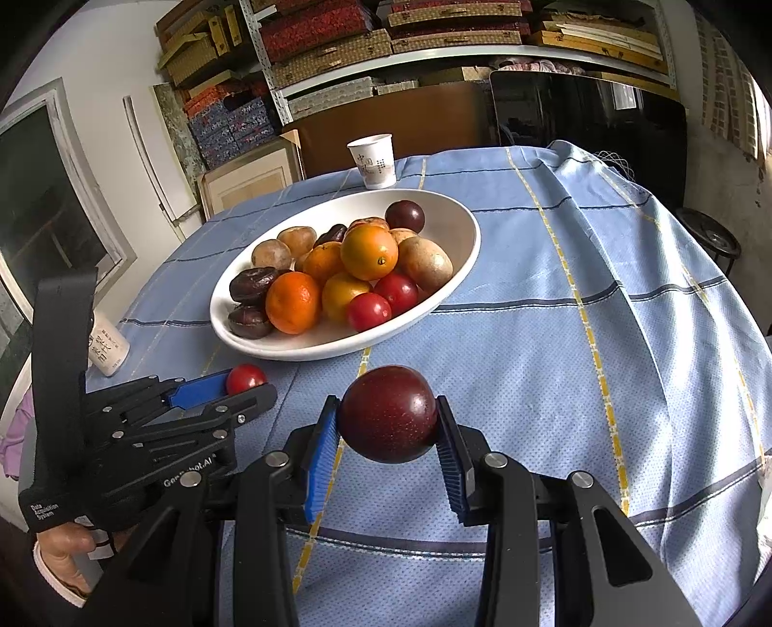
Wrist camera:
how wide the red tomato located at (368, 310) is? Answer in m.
0.027
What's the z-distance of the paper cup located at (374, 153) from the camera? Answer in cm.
40.3
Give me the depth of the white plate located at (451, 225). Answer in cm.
26.6
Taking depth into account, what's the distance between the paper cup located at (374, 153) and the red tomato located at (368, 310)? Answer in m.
0.343
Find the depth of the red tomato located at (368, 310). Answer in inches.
7.0
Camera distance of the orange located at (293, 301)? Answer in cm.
20.0
